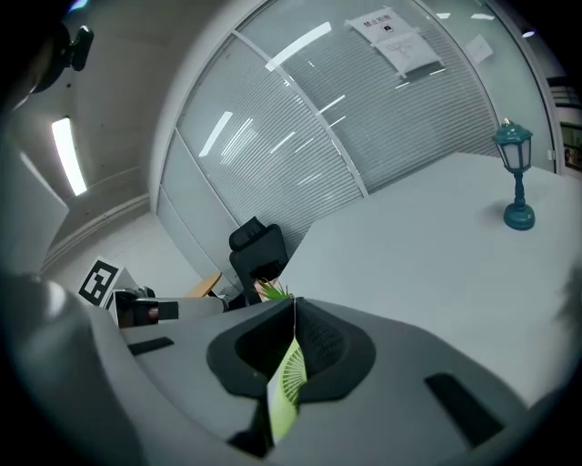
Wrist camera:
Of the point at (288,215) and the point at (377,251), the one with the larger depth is the point at (288,215).
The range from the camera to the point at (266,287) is 29.3 cm.
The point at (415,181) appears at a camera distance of 49.2 cm.
